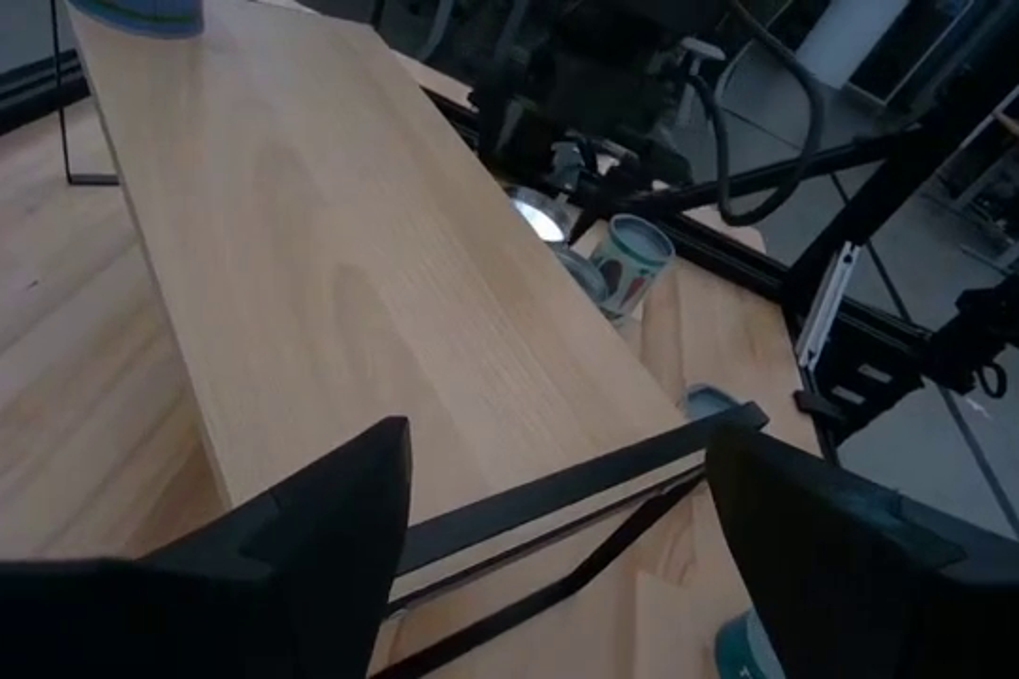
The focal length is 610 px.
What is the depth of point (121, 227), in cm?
41.7
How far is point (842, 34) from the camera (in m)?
4.572
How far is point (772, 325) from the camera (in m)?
0.714
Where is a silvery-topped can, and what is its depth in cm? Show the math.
Position in the image: (633, 255)
Edge pixels: (599, 247), (649, 286)
Size in pixels = √((649 - 599)² + (286 - 247)²) = 63 px
Real size ≈ 5.6 cm
Depth = focal length · real size / size in pixels = 610 · 5.6 / 63 = 54.2 cm
